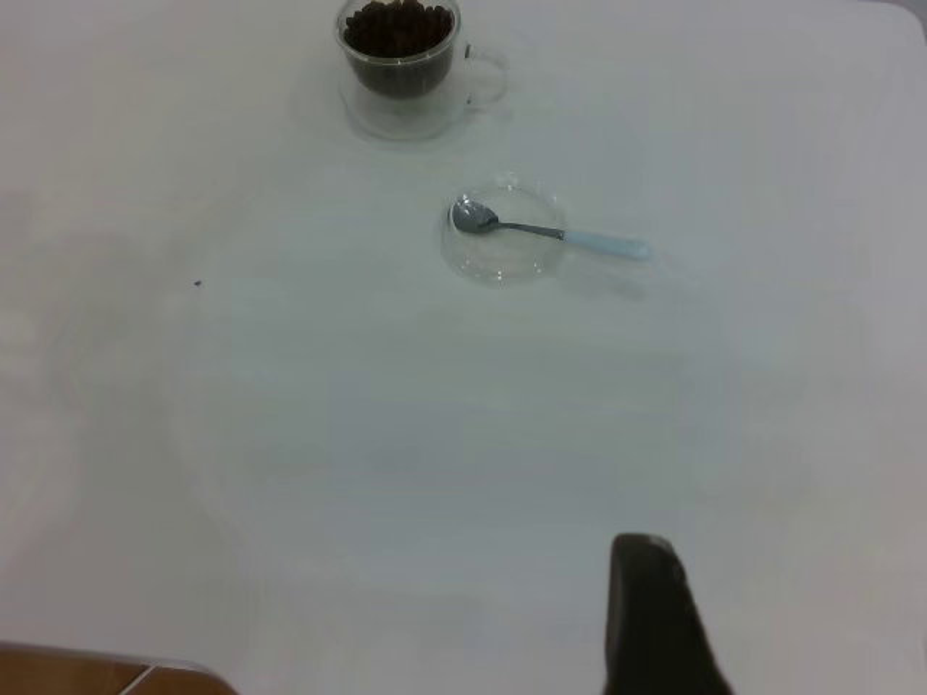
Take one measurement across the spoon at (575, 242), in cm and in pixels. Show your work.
True size ≈ 13.5 cm
Edges: (452, 211), (646, 260)
Size in the image = √((646 − 452)² + (260 − 211)²) = 200 px
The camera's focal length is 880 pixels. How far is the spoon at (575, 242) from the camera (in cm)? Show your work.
Distance from the camera = focal length × true size / size in the image = 880 × 13.5 / 200 = 59.4 cm
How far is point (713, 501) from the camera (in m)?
0.49
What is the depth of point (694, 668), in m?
0.09
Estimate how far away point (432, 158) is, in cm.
63.5
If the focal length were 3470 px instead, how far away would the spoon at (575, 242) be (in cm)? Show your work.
Distance from the camera = focal length × true size / size in the image = 3470 × 13.5 / 200 = 234.2 cm
